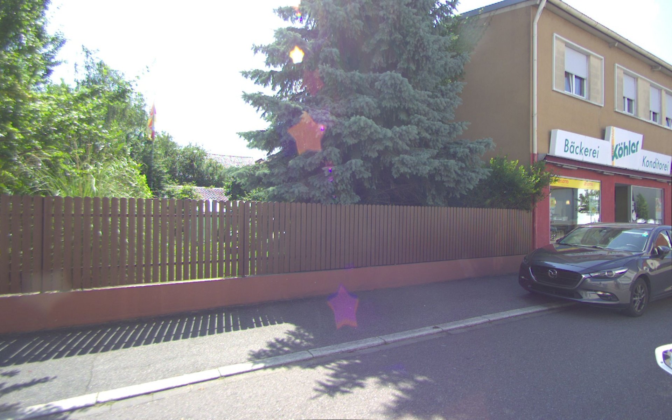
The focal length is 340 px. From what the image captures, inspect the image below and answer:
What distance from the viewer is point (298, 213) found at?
6229mm

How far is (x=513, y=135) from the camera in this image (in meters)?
10.3

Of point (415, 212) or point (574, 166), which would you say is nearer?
point (415, 212)

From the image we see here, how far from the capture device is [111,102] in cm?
469

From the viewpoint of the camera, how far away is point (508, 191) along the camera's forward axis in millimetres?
8832

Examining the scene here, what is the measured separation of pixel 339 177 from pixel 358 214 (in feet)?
3.18

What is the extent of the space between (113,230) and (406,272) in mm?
5496

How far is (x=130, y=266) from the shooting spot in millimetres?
5076

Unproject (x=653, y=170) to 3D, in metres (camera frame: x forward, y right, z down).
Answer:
(13.74, 12.56, -1.61)

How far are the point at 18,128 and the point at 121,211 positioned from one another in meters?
1.58

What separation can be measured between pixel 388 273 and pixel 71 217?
546cm

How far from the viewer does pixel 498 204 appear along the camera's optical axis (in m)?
9.23

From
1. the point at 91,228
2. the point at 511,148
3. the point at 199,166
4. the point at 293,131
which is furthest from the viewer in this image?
the point at 199,166

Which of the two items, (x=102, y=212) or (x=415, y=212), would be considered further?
(x=415, y=212)

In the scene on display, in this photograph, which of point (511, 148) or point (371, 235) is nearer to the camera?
point (371, 235)

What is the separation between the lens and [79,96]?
4.22 m

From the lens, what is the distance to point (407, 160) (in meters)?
6.12

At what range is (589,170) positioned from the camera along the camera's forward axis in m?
11.7

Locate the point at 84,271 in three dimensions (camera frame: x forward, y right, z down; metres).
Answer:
(4.79, -3.53, 0.78)

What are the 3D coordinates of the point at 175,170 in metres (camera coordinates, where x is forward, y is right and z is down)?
(29.37, -13.87, -3.42)

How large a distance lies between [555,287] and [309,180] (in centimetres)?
461

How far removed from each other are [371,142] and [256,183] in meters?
2.64

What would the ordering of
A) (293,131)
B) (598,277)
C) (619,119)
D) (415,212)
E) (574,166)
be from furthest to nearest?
(619,119)
(574,166)
(415,212)
(293,131)
(598,277)
